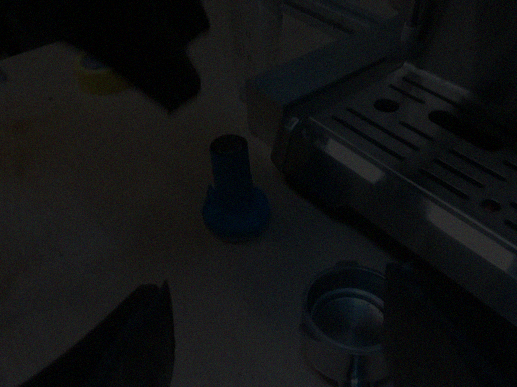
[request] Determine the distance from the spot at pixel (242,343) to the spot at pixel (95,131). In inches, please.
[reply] 10.3 inches
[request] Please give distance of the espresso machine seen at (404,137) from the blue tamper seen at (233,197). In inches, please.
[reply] 5.0 inches
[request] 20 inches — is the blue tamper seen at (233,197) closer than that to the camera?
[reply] yes
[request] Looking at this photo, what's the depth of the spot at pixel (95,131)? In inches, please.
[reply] 18.0 inches
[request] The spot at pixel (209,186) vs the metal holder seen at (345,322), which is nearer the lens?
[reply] the metal holder seen at (345,322)
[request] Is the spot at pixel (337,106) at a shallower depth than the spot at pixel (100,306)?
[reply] no
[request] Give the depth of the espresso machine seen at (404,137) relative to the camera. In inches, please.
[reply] 13.6 inches
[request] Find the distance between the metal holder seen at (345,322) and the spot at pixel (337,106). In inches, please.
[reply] 6.6 inches
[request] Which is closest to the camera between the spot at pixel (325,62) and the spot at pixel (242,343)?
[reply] the spot at pixel (242,343)
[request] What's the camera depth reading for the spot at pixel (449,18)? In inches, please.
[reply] 14.4 inches
